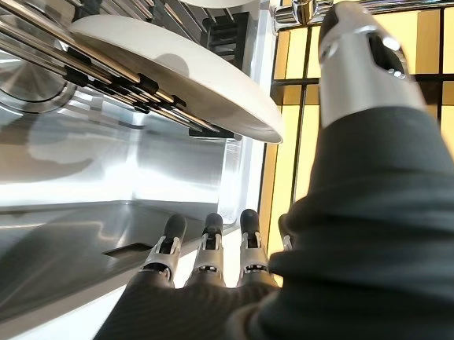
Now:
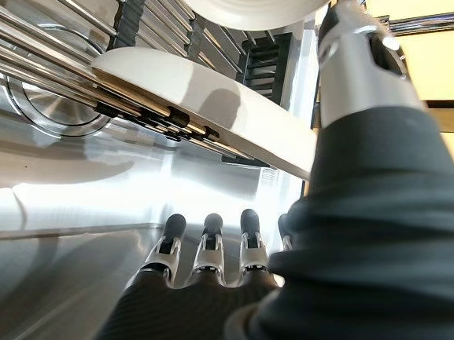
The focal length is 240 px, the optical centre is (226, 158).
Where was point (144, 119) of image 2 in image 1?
[115, 87]
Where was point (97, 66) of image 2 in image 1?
[74, 30]
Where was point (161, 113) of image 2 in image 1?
[132, 79]
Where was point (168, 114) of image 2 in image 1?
[139, 80]
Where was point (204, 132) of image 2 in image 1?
[173, 100]
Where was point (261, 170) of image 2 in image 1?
[226, 142]
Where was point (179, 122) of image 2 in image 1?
[149, 89]
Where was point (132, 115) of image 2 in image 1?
[103, 82]
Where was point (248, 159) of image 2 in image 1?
[213, 132]
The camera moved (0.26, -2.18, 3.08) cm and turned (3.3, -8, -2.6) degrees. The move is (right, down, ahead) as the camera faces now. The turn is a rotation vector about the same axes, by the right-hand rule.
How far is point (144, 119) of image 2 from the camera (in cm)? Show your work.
Match in image 1: (115, 87)
Lens distortion: small
With the camera's turn undone = (115, 87) rotated by (-3.3, 8, 2.6) degrees = (158, 101)
Shift in y = 101 - 119 = -18 px
Pixels from centre = 101 - 158 = -57 px
Depth = (focal length × move down - pixels from centre × move ahead) / shift = (240 × (-2.18) - (-57) × 3.08) / (-18) = (-523.2 - (-175.56)) / (-18) = -347.64 / (-18) = 19.3 cm
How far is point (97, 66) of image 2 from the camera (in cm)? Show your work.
Match in image 1: (74, 30)
Lens distortion: small
With the camera's turn undone = (74, 30) rotated by (-3.3, 8, 2.6) degrees = (126, 50)
Shift in x = 126 - 97 = 29 px
Pixels from centre = 126 - 226 = -100 px
Depth = (focal length × move right - pixels from centre × move ahead) / shift = (240 × 0.26 - (-100) × 3.08) / 29 = (62.4 - (-308)) / 29 = 370.4 / 29 = 12.8 cm
